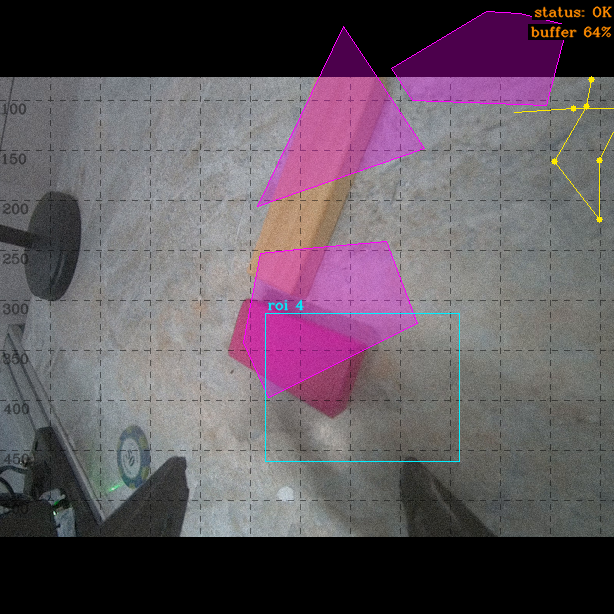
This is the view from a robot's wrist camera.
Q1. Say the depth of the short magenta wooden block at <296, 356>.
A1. 10.8 cm

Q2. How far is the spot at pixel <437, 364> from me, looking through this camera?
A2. 9.7 cm

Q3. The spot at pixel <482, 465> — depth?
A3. 8.7 cm

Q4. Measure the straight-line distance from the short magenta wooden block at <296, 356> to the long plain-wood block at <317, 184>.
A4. 6.8 cm

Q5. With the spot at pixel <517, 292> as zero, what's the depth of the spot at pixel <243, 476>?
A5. 4.2 cm

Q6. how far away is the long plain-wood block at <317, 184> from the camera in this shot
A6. 11.3 cm

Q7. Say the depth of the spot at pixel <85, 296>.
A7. 24.7 cm

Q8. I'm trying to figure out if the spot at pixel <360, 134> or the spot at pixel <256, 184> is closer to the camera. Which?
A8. the spot at pixel <360, 134>

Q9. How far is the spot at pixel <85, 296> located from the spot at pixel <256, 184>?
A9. 22.3 cm

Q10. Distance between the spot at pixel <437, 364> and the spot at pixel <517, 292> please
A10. 3.3 cm

